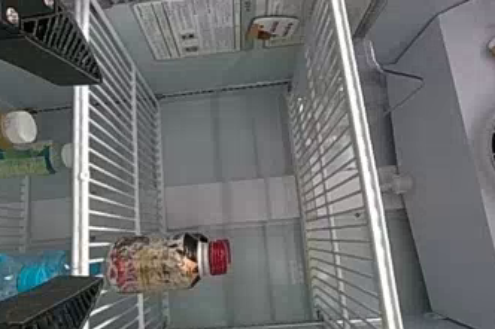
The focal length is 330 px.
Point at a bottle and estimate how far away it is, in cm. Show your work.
Pixel: (155, 264)
Opposite edges: (107, 266), (229, 259)
Span in pixels = √((229 - 107)² + (266 - 259)²) = 122 px
Real span ≈ 13.4 cm
Depth = focal length · real span / span in pixels = 330 · 13.4 / 122 = 36.2 cm
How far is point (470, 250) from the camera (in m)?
0.458
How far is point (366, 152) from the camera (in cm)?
30.7
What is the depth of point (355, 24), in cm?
49.5
